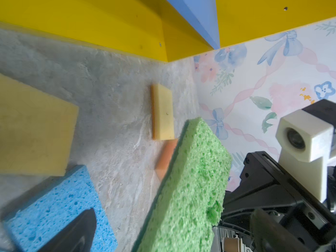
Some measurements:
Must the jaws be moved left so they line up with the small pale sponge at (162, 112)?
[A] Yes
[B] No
A
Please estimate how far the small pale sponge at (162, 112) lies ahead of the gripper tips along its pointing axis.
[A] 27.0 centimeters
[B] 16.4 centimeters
A
